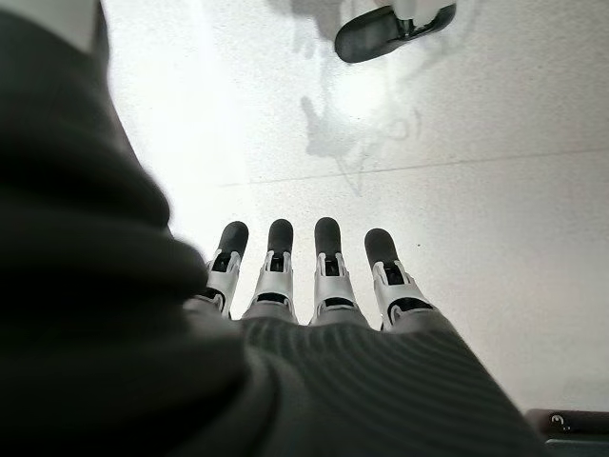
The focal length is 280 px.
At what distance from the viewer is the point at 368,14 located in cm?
41.2

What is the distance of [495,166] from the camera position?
51.2cm

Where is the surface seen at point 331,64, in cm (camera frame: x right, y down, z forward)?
(8.7, -28.2, 47.8)

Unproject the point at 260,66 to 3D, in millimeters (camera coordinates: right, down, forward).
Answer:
(-35, -292, 500)

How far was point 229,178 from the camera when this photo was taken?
631 millimetres

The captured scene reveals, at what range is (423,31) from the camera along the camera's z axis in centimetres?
41.1

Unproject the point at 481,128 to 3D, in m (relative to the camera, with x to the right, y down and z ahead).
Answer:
(0.348, -0.178, 0.486)

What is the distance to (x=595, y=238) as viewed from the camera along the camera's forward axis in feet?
1.76

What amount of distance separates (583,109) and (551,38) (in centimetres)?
12.8

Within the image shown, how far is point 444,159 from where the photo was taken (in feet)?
1.72

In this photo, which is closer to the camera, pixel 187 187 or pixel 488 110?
pixel 488 110

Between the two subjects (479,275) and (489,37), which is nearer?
(489,37)

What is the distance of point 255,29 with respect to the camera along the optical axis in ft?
1.55

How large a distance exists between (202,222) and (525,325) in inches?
32.59

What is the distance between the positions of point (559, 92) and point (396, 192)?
0.931ft

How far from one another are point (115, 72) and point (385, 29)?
497mm

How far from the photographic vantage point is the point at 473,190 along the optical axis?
543mm

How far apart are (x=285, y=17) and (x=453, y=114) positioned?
324 millimetres

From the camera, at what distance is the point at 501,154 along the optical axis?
19.73 inches

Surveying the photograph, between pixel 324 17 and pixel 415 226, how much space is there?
1.385 ft
